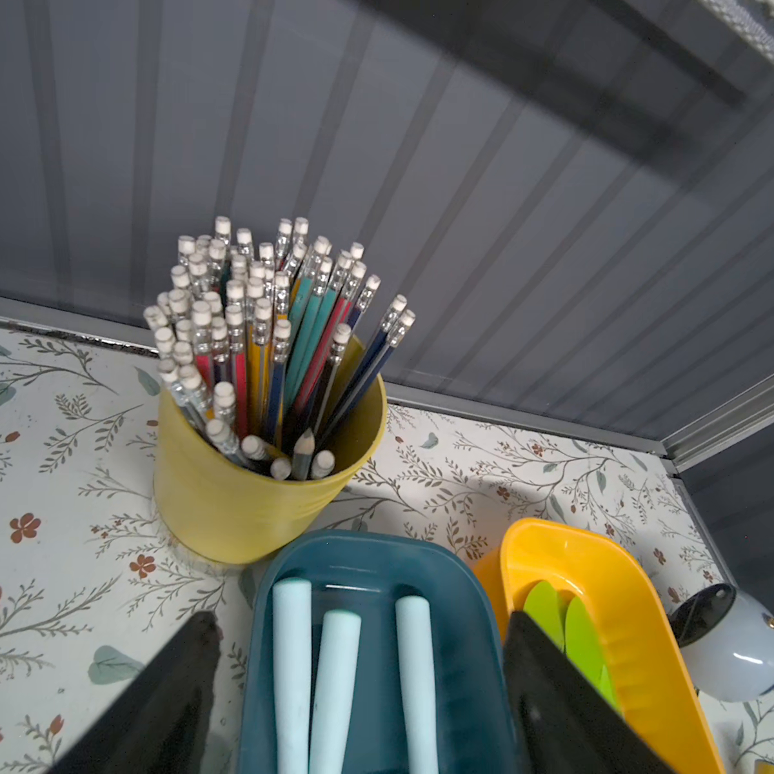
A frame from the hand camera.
Estimate the camera's range to the dark teal plastic box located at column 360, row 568. Roughly is fine.
327 mm
How far across, left or right, is the dark teal plastic box from the jaws? Roughly is fine.
Right: 2 mm
